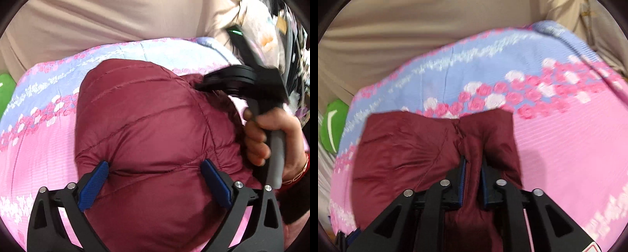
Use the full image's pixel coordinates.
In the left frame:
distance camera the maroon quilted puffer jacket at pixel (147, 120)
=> Approx. 11.5cm
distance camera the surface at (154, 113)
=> Approx. 11.9cm
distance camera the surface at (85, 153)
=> Approx. 11.0cm
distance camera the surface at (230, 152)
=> Approx. 11.8cm
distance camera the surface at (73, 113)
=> Approx. 23.5cm
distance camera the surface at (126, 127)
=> Approx. 11.3cm
